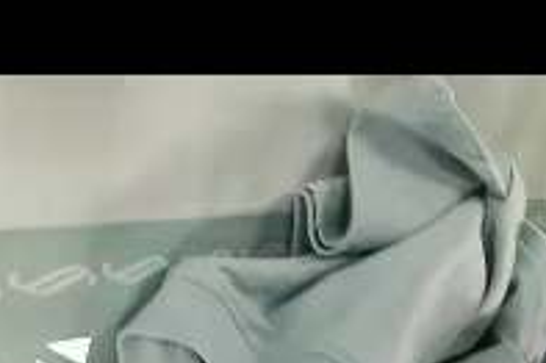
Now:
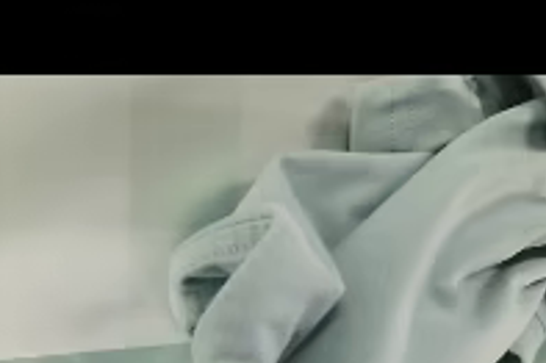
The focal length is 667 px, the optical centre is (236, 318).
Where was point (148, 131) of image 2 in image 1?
out of view
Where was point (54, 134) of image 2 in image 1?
out of view
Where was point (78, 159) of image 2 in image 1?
out of view
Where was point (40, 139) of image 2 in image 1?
out of view
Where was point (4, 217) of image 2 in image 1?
out of view
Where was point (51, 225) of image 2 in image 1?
out of view
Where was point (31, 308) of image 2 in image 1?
out of view
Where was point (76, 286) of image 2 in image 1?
out of view
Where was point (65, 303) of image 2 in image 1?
out of view
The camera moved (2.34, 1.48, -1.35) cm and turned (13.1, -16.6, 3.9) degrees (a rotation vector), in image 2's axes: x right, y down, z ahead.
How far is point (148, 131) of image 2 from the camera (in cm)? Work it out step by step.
Same point in image 1: out of view, so can't triangulate
Depth ~ 20.5 cm
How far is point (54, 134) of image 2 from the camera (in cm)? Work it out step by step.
Same point in image 1: out of view, so can't triangulate
Depth ~ 19.2 cm
